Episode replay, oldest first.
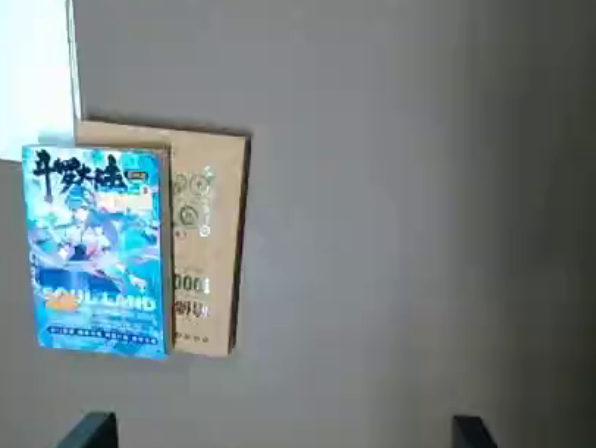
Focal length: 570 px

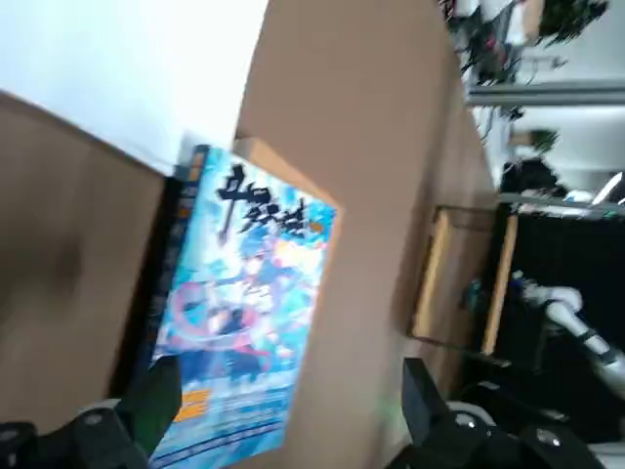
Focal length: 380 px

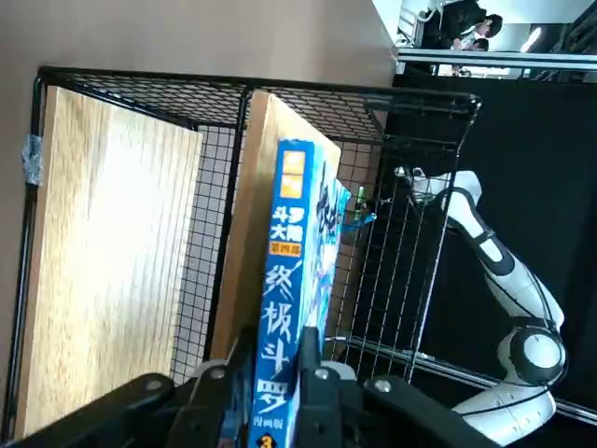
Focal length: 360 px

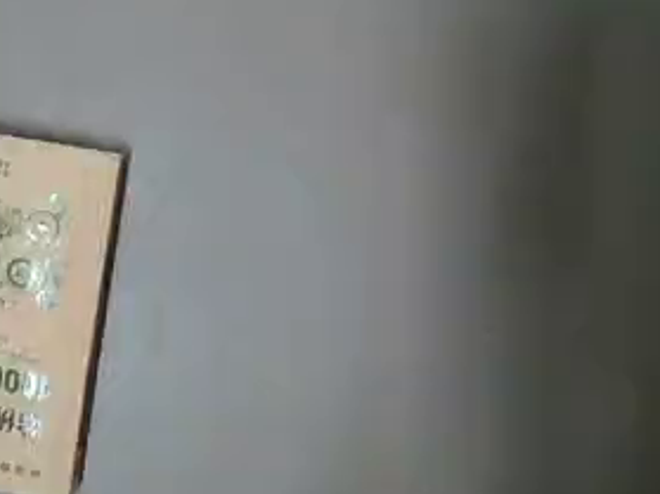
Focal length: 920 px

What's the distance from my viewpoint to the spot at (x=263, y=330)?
about 0.583 m
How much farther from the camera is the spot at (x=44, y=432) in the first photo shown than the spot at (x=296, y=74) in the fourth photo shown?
0.113 m
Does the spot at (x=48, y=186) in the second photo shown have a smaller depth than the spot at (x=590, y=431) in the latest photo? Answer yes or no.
yes
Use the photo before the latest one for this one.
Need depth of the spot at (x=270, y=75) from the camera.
about 0.480 m
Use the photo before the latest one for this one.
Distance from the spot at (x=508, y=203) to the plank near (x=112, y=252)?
about 1.257 m
